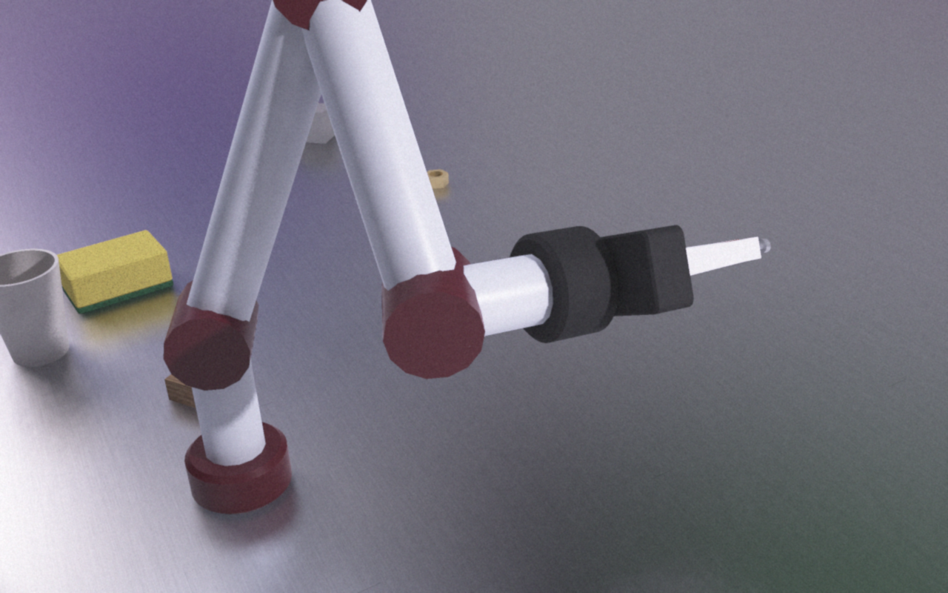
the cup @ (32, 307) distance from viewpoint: 35.1 inches.
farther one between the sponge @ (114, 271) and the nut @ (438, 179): The nut.
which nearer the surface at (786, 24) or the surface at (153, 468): The surface at (153, 468).
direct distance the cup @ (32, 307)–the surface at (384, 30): 43.3 inches.
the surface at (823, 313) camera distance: 37.4 inches.
